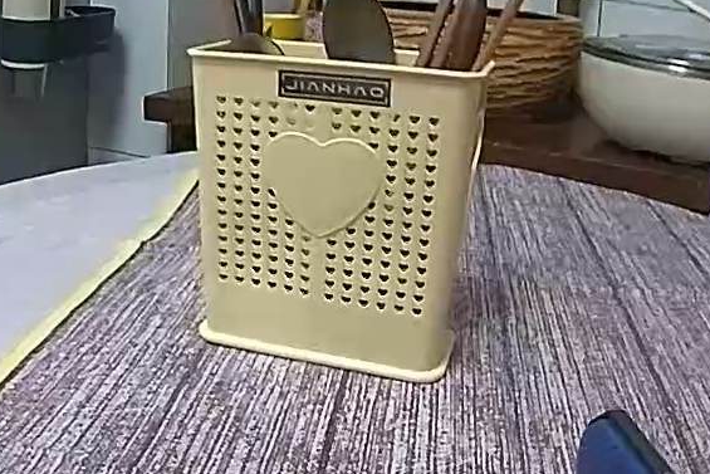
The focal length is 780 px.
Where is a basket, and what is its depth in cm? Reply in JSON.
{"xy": [338, 174], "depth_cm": 35.7}
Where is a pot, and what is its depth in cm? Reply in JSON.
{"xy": [659, 94], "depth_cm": 80.0}
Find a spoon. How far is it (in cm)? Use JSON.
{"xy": [352, 15], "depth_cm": 39.4}
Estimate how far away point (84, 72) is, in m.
1.25
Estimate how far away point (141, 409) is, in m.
0.34
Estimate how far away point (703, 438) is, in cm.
31.1
